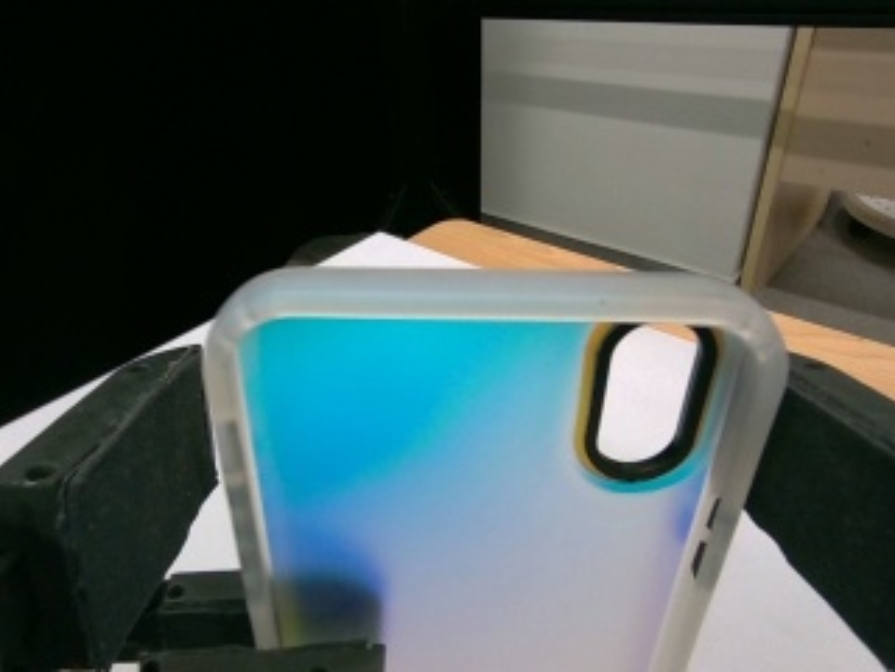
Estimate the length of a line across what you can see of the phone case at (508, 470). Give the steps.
True size ≈ 7.1 cm
Edge pixels: (222, 470), (750, 470)
Size in pixels = 750 − 222 = 528 px
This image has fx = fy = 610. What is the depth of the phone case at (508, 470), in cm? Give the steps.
Depth = focal length × true size ÷ size in pixels = 610 × 7.1 ÷ 528 = 8.2 cm
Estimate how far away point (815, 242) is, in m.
1.667
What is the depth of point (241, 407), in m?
0.077
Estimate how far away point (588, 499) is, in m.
0.087
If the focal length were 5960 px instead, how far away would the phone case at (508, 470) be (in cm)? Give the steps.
Depth = focal length × true size ÷ size in pixels = 5960 × 7.1 ÷ 528 = 80.1 cm
